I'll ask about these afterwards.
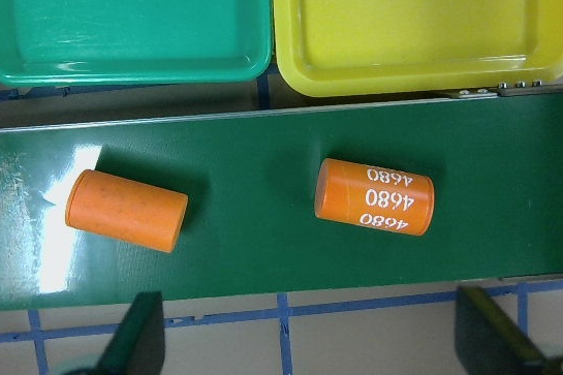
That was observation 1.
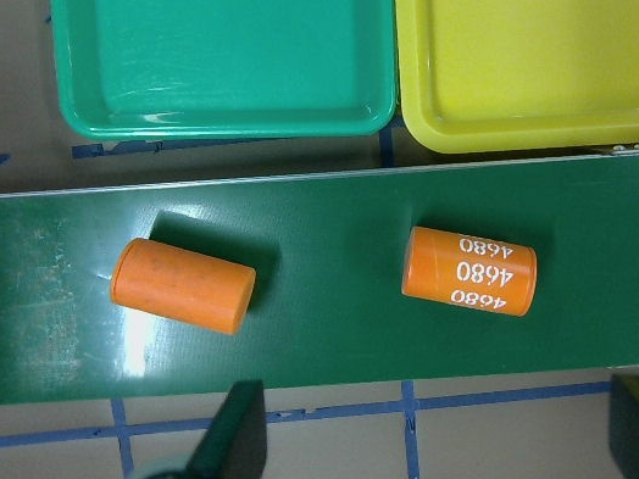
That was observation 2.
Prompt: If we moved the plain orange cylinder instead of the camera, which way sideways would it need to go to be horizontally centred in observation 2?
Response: Right.

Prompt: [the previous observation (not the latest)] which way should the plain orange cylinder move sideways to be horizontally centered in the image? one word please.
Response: Right.

